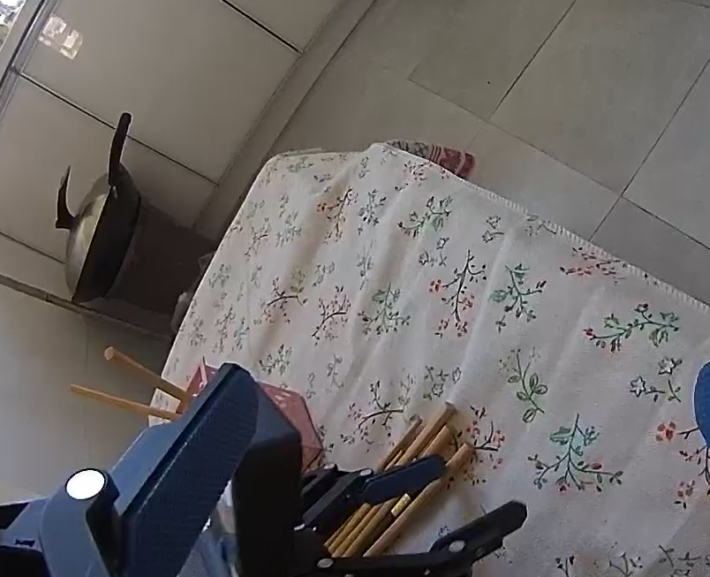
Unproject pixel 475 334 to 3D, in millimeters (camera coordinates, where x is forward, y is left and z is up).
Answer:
(352, -78, -31)

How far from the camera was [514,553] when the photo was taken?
279 mm

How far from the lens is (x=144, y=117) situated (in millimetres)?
1250

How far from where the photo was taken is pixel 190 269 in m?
1.230

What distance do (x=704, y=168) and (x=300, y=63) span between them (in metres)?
1.087

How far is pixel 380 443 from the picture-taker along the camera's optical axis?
1.288ft

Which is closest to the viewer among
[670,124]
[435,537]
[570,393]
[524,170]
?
[570,393]

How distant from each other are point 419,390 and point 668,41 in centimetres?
57.3

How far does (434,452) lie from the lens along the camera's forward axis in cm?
34.0

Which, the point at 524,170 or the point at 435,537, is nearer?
the point at 435,537

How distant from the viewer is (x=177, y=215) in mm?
1426

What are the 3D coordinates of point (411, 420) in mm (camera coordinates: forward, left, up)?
(372, -36, -92)

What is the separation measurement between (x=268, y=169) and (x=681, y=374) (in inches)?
22.91

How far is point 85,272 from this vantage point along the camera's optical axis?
3.497ft

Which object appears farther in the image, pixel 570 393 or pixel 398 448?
pixel 398 448

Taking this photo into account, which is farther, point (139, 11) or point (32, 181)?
point (32, 181)

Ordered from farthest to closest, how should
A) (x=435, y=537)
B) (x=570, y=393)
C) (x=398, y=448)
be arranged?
(x=398, y=448)
(x=435, y=537)
(x=570, y=393)

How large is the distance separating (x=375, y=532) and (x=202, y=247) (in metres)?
1.020

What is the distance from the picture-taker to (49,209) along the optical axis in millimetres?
1267

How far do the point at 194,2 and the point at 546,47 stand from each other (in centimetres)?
85.1

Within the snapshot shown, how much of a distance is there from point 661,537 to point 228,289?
55.8 centimetres

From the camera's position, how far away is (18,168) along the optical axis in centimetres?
118.1

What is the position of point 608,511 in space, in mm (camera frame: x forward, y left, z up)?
(245, -124, -120)
